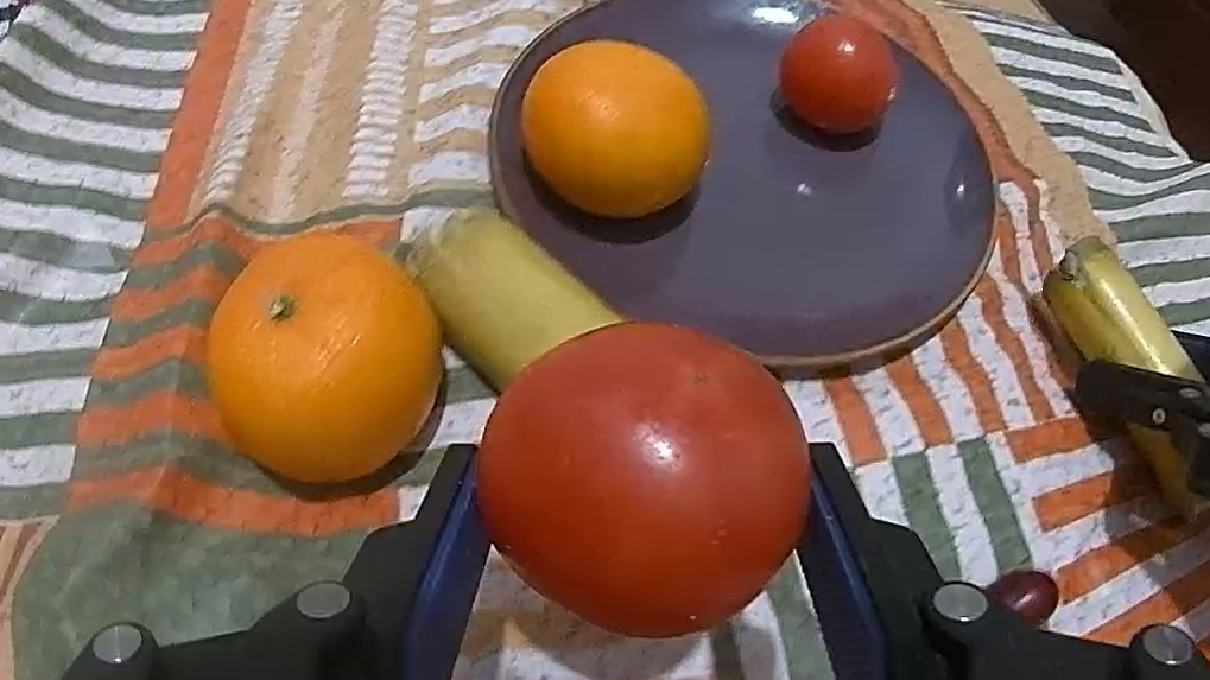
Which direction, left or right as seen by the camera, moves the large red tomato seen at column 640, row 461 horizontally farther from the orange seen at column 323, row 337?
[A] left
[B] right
B
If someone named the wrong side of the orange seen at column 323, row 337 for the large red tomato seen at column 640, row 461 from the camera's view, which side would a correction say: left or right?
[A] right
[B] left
A
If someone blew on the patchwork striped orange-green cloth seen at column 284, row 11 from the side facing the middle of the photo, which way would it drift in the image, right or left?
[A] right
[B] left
B
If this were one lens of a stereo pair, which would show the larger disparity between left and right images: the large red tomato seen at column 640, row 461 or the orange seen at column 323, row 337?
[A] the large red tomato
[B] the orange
A
